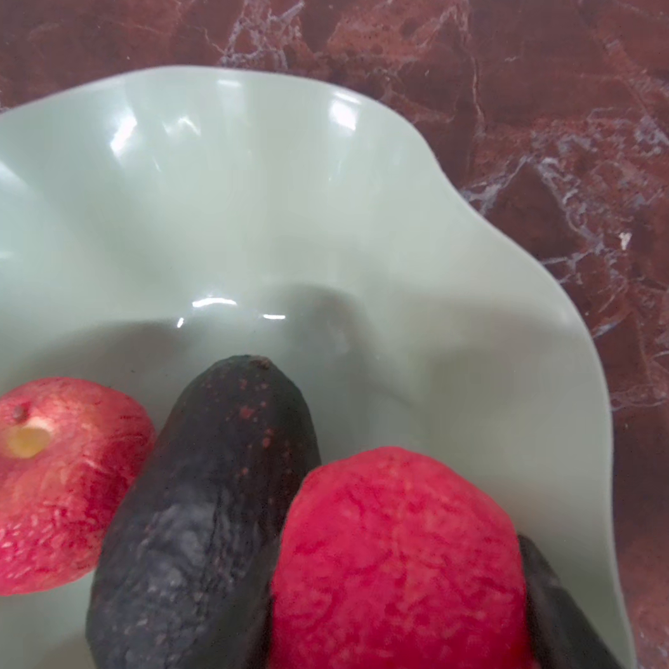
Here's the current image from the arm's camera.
**Question:** Should someone behind the camera, looking the same way, grab the avocado near (202,520) with their right or left hand if they want to reach across their body?
**Answer:** Right

**Question:** When pixel columns are numbered from the right, which object has the smaller column index, the avocado near (202,520) or the red apple near (394,546)?
**Answer:** The red apple

**Question:** If the wrist turned the camera away from the fruit bowl near (169,190), would it be turning left or right?
**Answer:** Right

**Question:** Would the NumPy slice img[:, img.shape[1] // 2:] include the part of the fruit bowl near (169,190)?
**Answer:** No

